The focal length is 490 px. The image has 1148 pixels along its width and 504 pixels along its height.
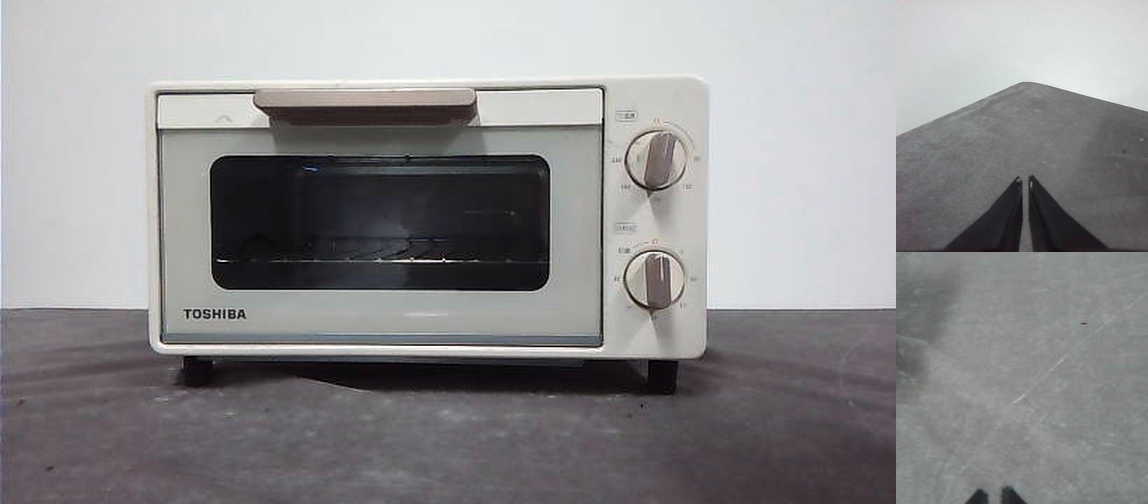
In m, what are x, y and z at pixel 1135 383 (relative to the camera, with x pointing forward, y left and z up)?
(0.363, -0.083, -0.004)

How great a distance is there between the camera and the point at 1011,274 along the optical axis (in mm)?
551

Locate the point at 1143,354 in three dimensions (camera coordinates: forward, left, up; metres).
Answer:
(0.396, -0.096, 0.019)

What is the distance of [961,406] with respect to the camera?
34.8 cm

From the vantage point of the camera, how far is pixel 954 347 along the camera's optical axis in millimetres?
417

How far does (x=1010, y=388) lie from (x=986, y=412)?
0.107 ft

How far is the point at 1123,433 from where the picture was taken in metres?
0.318

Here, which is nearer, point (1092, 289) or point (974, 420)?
point (974, 420)

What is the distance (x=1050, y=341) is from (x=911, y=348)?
0.120m

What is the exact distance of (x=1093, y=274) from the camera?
540mm

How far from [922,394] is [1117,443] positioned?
0.482 feet

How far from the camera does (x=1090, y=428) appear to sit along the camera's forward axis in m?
0.322

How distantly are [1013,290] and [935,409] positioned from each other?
0.210m

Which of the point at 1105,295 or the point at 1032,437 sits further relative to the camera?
the point at 1105,295

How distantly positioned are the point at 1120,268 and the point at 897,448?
13.57 inches

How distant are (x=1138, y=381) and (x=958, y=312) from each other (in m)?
0.197

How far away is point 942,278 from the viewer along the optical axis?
548 mm

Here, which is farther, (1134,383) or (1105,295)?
(1105,295)

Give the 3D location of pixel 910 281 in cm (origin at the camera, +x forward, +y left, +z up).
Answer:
(54.6, 12.6, 10.9)

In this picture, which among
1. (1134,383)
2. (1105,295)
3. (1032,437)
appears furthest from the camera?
(1105,295)

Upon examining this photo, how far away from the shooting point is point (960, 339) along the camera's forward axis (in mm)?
428

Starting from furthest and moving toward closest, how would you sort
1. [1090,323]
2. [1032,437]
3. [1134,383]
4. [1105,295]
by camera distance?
[1105,295] > [1090,323] > [1134,383] > [1032,437]

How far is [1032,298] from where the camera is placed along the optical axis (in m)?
0.495
